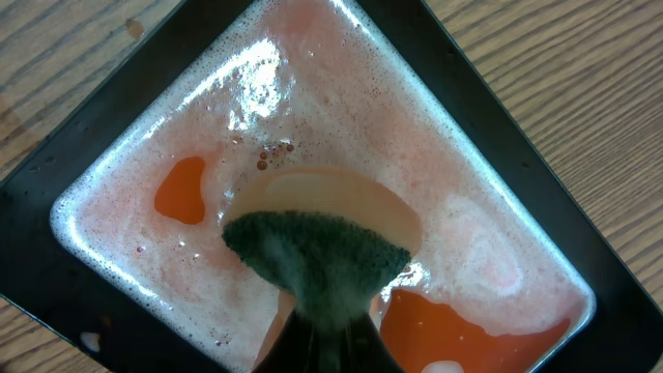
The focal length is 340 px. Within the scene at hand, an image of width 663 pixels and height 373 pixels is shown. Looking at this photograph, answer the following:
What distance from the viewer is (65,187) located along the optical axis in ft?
0.485

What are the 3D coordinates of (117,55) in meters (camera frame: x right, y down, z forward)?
(-0.096, -0.059, 0.151)

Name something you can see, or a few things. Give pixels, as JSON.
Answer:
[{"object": "sponge", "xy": [315, 254]}]

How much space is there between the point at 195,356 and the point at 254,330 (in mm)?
32

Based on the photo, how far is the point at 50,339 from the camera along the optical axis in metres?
0.169

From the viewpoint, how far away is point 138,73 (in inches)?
4.93

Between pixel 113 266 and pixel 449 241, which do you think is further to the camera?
pixel 449 241

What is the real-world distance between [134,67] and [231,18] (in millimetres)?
49

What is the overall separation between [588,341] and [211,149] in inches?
9.48

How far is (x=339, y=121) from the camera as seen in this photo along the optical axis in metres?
0.164

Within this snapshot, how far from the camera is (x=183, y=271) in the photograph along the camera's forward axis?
167mm

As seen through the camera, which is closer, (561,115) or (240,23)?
(240,23)

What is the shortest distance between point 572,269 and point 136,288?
0.240 meters

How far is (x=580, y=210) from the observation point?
0.151 meters

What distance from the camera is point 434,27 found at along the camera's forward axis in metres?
0.132

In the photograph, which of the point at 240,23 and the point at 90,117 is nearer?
the point at 90,117

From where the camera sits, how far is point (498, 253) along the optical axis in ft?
0.619

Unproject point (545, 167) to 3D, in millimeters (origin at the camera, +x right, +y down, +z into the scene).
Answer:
(95, -8, 146)
